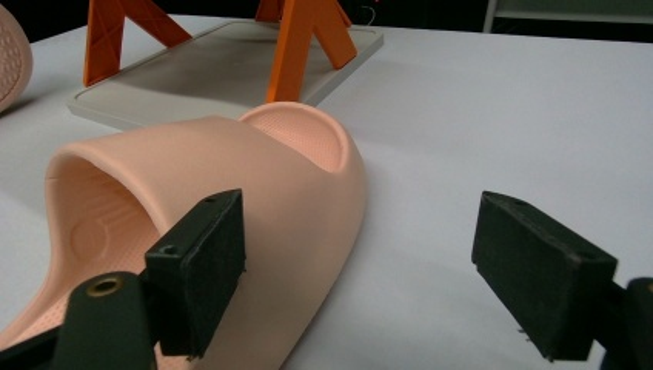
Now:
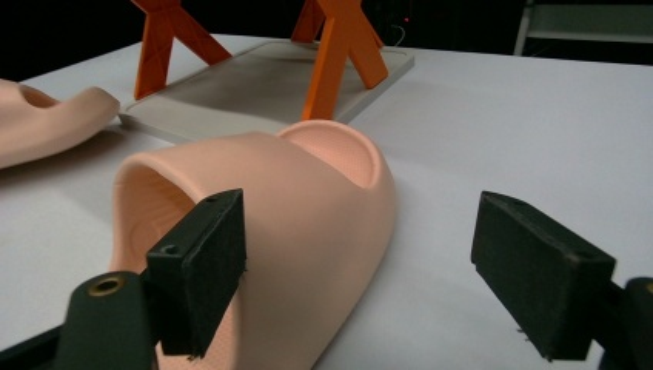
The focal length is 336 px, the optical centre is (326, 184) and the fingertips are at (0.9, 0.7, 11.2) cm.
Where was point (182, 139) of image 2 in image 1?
[132, 125]
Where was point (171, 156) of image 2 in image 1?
[110, 145]
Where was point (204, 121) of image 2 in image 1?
[161, 107]
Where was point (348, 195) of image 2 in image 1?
[315, 180]
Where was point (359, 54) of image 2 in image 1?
[325, 33]
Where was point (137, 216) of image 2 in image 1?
[79, 213]
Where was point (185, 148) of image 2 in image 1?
[128, 136]
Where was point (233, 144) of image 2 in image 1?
[185, 130]
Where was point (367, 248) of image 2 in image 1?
[337, 235]
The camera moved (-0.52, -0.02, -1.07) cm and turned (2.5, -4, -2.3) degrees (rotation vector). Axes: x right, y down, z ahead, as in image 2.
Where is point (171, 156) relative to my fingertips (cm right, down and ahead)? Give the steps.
Match in image 1: (110, 145)
Lens distortion: small
Without the rotation = (110, 145) rotated by (-2.5, 4, 2.3) degrees = (144, 153)
Parallax in x = 144 - 171 = -27 px
Pixels from centre = 144 - 326 = -182 px
Depth = (focal length * move right - pixels from centre * move ahead) / parallax = (336 * (-0.52) - (-182) * (-1.07)) / (-27) = (-174.72 - 194.74) / (-27) = -369.46 / (-27) = 13.7 cm
Right of the camera = (x - centre x) * depth / focal length = (171 - 326) * 13.7 / 336 = -6.3 cm
Down from the camera = (y - centre y) * depth / focal length = (156 - 184) * 13.7 / 336 = -1.1 cm
Offset = (right, down, depth) - fingertips = (-6.3, -1.1, 13.7) - (0.9, 0.7, 11.2) = (-7.2, -1.8, 2.5) cm
Would closing now pinch that exact spot? no
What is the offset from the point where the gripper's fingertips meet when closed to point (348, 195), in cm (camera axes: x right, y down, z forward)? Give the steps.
Match in image 1: (315, 180)
Lens distortion: small
Without the rotation = (315, 180) rotated by (-2.5, 4, 2.3) degrees = (338, 195)
Parallax in x = 338 - 348 = -10 px
Pixels from centre = 338 - 326 = 12 px
Depth = (focal length * move right - pixels from centre * move ahead) / parallax = (336 * (-0.52) - 12 * (-1.07)) / (-10) = (-174.72 - (-12.84)) / (-10) = -161.88 / (-10) = 16.2 cm
Right of the camera = (x - centre x) * depth / focal length = (348 - 326) * 16.2 / 336 = 1.1 cm
Down from the camera = (y - centre y) * depth / focal length = (195 - 184) * 16.2 / 336 = 0.5 cm
Offset = (right, down, depth) - fingertips = (1.1, 0.5, 16.2) - (0.9, 0.7, 11.2) = (0.2, -0.2, 5.0) cm
Would closing now pinch that exact spot? no
